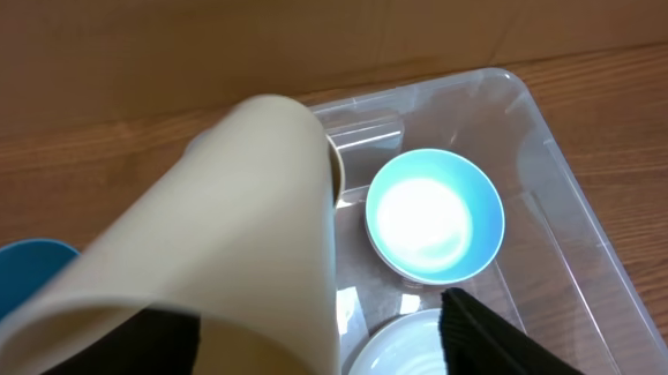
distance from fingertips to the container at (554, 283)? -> about 29.5 centimeters
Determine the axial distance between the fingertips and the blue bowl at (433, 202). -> about 23.7 centimeters
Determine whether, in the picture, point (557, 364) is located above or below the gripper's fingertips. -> below
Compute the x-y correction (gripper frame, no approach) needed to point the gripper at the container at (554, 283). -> right: 19.3 centimeters / down: 15.0 centimeters
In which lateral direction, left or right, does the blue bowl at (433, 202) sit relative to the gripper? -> right
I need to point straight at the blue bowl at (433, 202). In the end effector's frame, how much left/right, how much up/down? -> right: 10.5 centimeters / down: 11.5 centimeters
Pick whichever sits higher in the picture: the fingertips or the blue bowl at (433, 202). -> the blue bowl at (433, 202)
